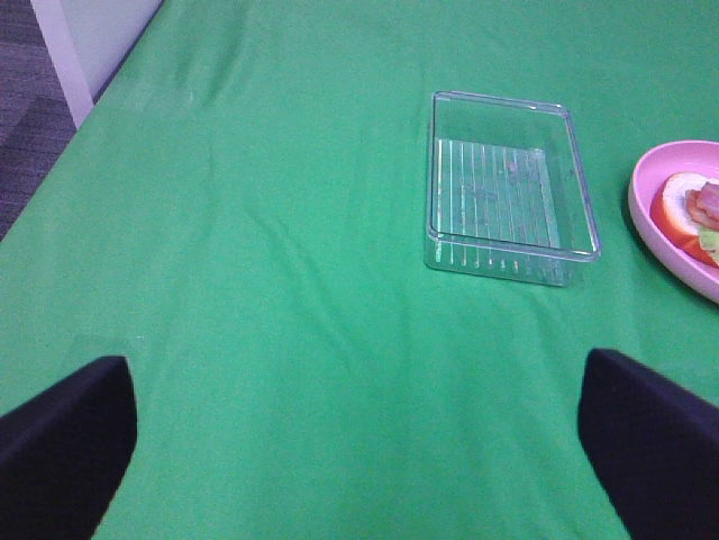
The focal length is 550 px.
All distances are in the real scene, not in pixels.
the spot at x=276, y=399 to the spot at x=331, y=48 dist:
433 millimetres.
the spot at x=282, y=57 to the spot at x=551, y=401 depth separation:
233 millimetres.
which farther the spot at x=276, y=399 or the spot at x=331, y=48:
The spot at x=331, y=48.
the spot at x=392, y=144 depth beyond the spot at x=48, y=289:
144 millimetres.
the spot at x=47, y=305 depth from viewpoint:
402 millimetres.
